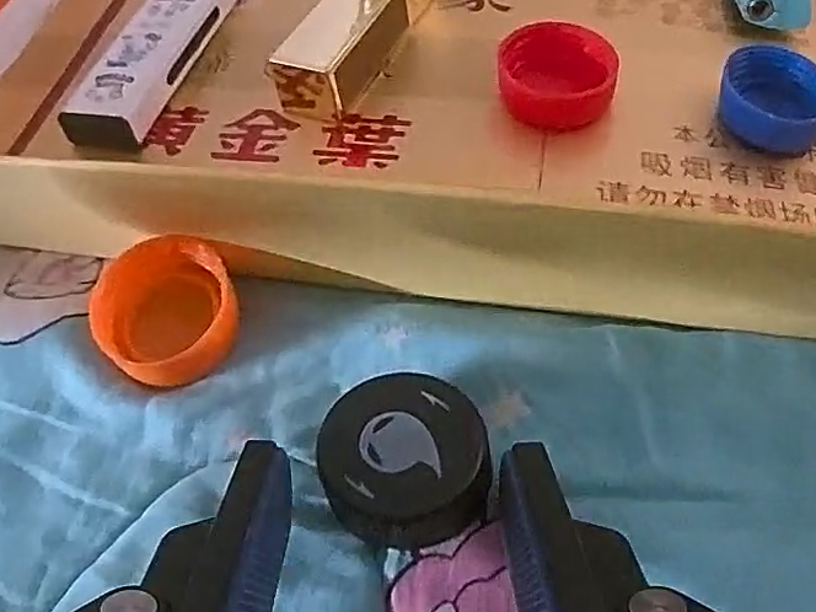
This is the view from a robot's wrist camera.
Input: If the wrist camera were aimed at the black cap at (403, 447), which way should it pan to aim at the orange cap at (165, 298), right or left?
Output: left
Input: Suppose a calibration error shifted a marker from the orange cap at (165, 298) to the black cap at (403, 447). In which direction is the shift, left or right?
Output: right
